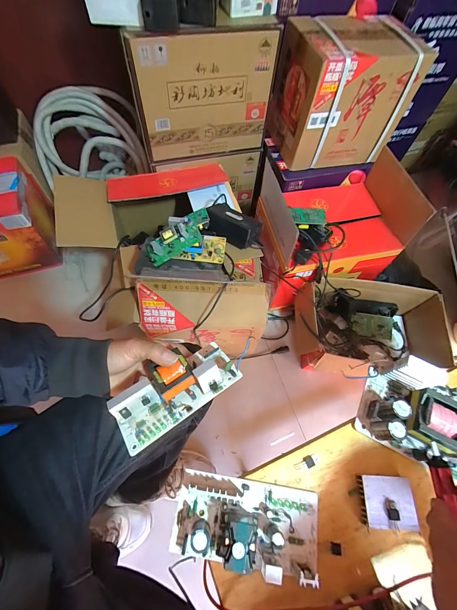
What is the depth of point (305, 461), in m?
0.313
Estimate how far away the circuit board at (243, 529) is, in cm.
27.0
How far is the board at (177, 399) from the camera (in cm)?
35.6
